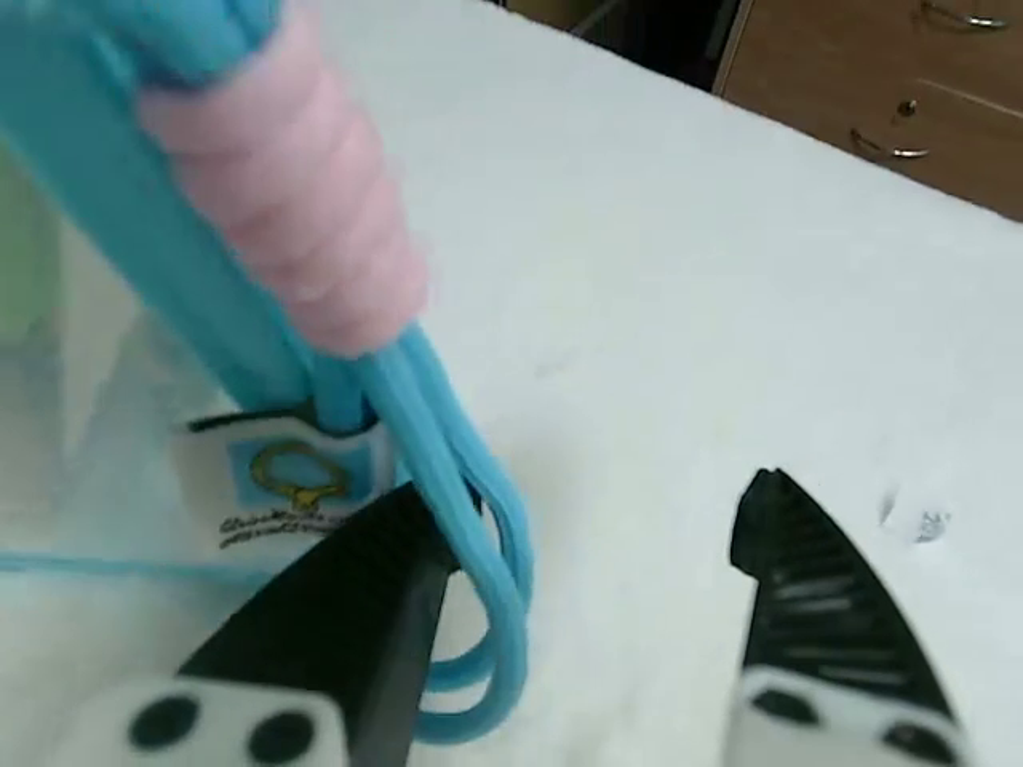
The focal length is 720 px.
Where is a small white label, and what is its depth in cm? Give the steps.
Pixel: (272, 483)
Edge pixels: (183, 490), (389, 490)
Span in the image = 389 − 183 = 206 px
Physical span ≈ 3.6 cm
Distance = focal length × physical span ÷ span in the image = 720 × 3.6 ÷ 206 = 12.6 cm
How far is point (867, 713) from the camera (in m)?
0.076
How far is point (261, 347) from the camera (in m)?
0.104
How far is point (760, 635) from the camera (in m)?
0.089
